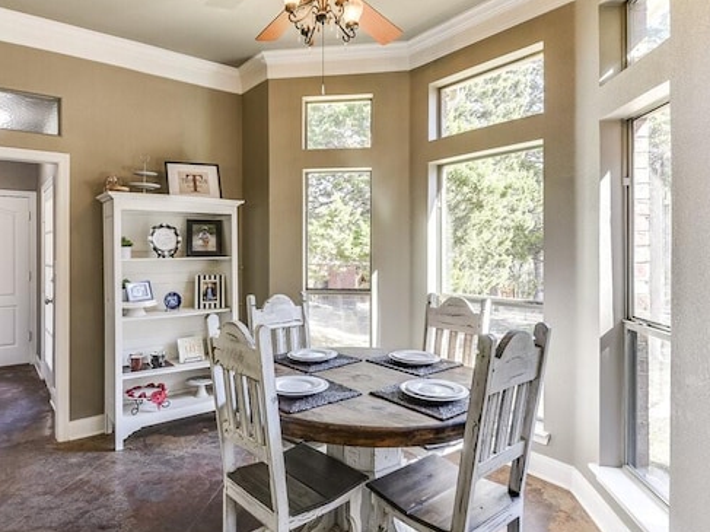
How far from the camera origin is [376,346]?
3688mm

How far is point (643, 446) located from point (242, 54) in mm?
3816

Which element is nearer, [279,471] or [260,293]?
[279,471]

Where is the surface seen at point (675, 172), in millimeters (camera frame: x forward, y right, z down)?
(1780, 1201, -353)

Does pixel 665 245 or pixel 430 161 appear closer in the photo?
pixel 665 245

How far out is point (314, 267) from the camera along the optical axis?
3830 mm

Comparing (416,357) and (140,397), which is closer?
(416,357)

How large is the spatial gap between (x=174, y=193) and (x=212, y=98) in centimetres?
99

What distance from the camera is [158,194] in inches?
136

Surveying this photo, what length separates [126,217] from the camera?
11.4 feet

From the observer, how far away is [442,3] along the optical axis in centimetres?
301

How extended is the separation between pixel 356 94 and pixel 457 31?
88 centimetres

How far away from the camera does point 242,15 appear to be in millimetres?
3048

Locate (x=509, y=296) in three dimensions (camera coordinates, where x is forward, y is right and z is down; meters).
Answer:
(3.18, 1.05, 0.21)

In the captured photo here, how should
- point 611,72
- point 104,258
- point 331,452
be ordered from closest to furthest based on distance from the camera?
point 331,452 → point 611,72 → point 104,258

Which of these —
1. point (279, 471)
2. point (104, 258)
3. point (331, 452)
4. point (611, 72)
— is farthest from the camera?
point (104, 258)

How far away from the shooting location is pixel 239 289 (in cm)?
405

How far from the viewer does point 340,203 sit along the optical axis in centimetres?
379

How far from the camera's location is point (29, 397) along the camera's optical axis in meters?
4.15

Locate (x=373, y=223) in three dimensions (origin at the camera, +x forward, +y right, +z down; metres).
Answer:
(3.71, 0.14, -0.35)

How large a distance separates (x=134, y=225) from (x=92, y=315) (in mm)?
770

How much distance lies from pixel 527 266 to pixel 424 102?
1.49 meters

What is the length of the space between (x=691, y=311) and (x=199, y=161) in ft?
11.5
